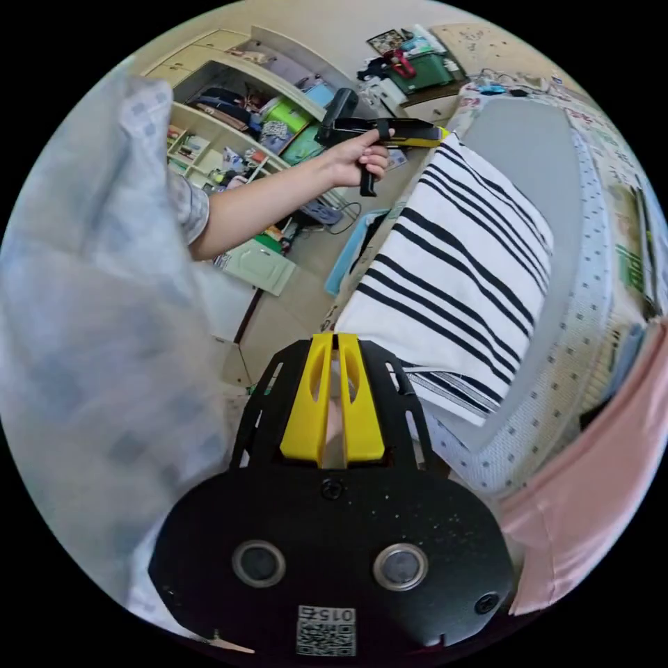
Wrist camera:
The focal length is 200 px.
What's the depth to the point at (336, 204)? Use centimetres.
242.5 centimetres.

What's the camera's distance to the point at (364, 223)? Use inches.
52.1 inches.

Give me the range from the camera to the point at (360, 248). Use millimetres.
1296 millimetres.

